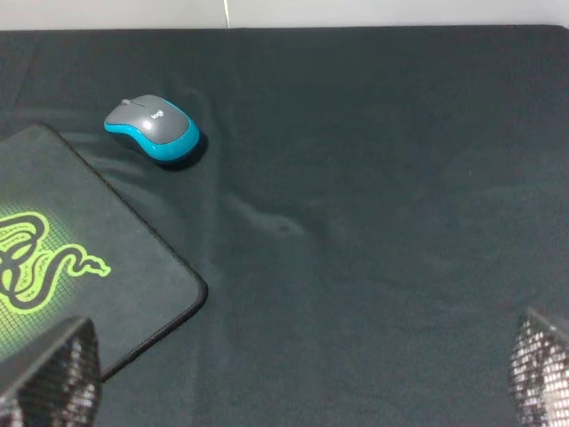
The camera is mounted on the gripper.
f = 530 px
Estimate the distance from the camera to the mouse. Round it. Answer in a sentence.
The estimated depth of the mouse from the camera is 46 cm.
